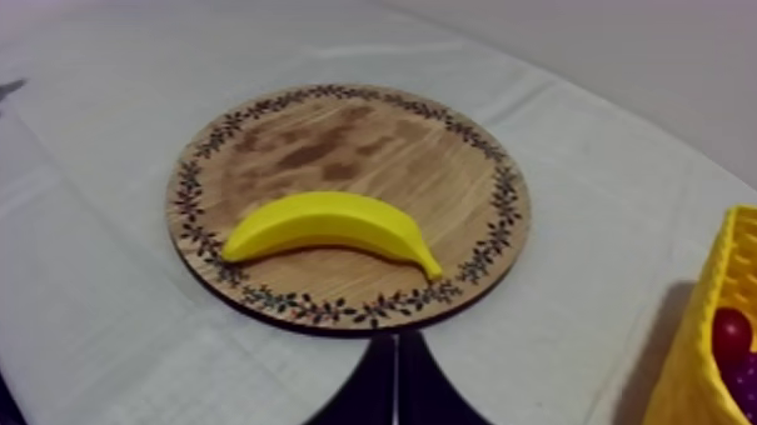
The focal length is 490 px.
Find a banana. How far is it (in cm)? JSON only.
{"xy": [330, 225], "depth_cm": 32.9}
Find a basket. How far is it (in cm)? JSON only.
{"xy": [695, 399], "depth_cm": 20.5}
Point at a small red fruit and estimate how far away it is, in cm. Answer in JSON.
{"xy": [730, 334], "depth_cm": 29.6}
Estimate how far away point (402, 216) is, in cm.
33.8
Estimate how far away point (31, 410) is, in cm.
21.8
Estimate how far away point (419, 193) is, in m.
0.402
